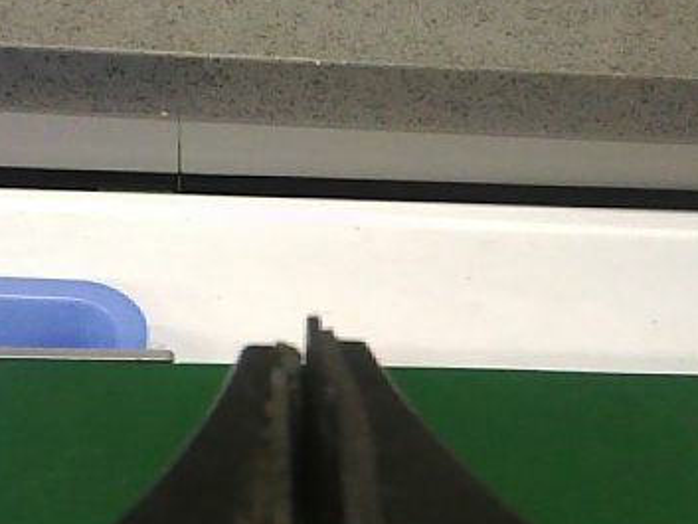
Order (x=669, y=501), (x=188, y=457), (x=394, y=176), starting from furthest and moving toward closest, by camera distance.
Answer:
1. (x=394, y=176)
2. (x=669, y=501)
3. (x=188, y=457)

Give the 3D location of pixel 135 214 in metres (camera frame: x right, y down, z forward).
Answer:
(-0.120, -0.027, 0.542)

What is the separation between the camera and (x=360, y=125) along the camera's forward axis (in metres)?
0.53

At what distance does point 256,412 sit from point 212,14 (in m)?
0.46

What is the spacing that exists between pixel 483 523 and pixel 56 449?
29.6cm

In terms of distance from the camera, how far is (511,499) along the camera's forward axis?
351mm

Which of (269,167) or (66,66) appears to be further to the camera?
(269,167)

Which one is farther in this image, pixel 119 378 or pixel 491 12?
pixel 491 12

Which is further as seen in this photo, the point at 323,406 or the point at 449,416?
the point at 449,416

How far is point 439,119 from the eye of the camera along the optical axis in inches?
20.99

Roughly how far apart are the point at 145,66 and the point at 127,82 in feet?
0.05

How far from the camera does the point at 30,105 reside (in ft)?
1.67

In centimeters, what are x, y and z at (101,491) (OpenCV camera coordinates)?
(-8.4, 7.8, 33.6)

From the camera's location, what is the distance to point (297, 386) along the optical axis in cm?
10.1

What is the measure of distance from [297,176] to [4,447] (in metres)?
0.27

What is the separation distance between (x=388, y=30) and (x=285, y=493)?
0.47m

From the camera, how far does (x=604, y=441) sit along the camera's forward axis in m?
0.37

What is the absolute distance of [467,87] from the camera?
51.7 centimetres

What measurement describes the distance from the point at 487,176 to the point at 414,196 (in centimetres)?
4.4

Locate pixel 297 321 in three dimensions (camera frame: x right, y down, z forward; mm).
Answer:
(-26, 30, 494)

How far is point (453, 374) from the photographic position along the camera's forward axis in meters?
0.39

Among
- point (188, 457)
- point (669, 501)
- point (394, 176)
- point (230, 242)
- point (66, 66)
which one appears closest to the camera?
point (188, 457)

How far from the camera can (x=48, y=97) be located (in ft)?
1.66
